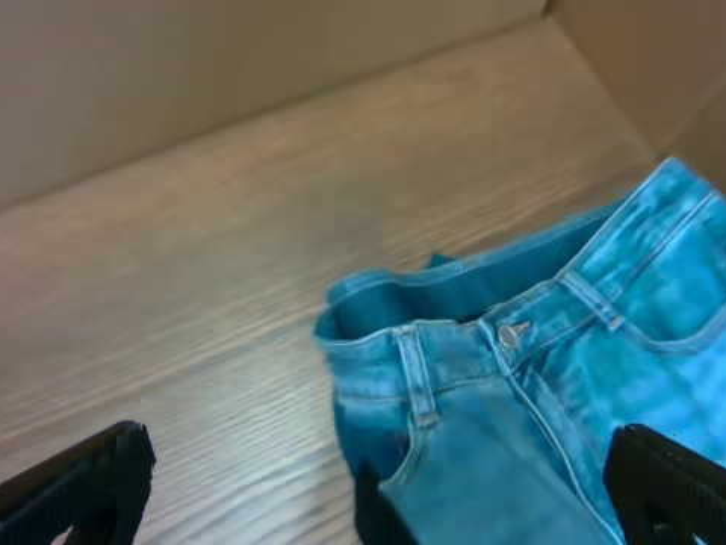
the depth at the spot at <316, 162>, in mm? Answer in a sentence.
Looking through the camera, the spot at <316, 162> is about 386 mm away.
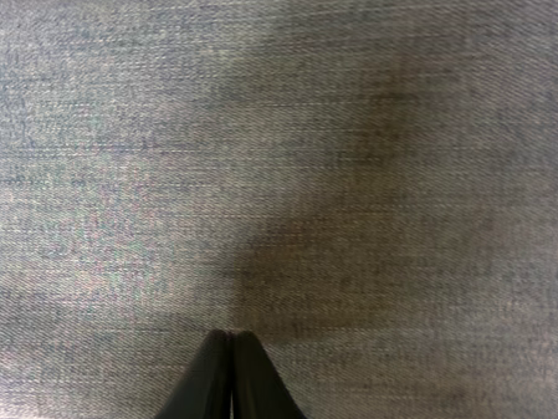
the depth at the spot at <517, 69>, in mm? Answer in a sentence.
Looking through the camera, the spot at <517, 69> is about 94 mm away.
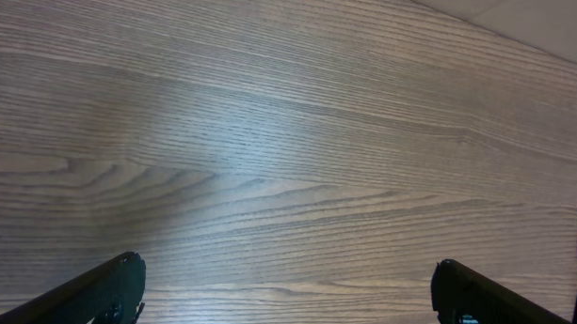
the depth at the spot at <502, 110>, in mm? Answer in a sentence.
Looking through the camera, the spot at <502, 110> is about 475 mm away.
